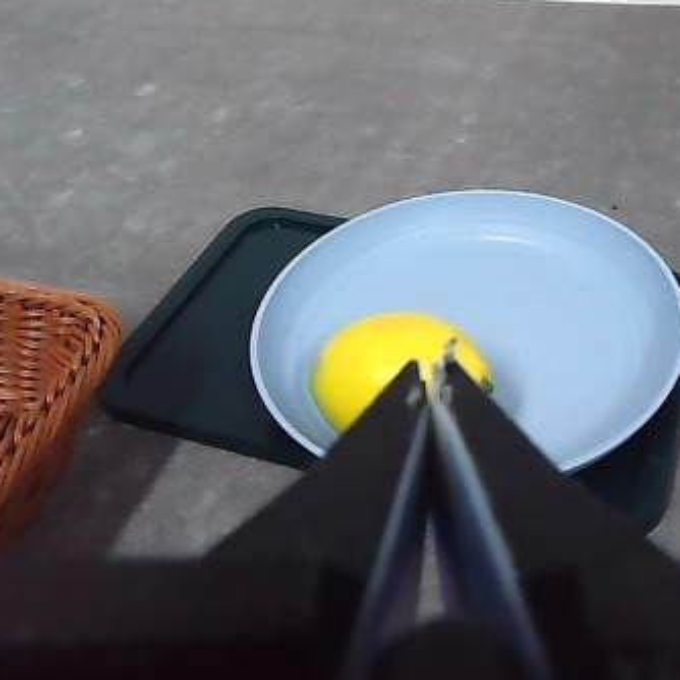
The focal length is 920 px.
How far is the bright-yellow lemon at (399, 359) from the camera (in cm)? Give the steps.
Real size ≈ 6.8 cm
Opposite edges: (310, 386), (468, 340)
Size in pixels = √((468 − 310)² + (386 − 340)²) = 165 px
Distance from the camera = focal length × real size / size in pixels = 920 × 6.8 / 165 = 37.9 cm
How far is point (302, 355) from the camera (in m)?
0.43
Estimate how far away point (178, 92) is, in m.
0.70
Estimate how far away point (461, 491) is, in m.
0.10
